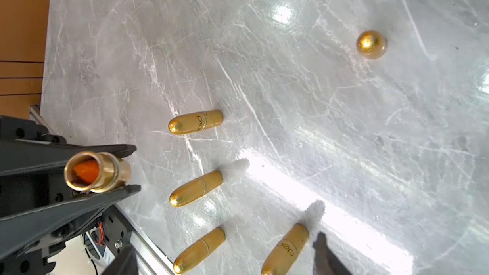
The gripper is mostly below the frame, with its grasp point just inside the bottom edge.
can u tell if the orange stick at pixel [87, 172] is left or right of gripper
Left
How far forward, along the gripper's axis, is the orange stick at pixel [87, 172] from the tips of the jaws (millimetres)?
36 mm
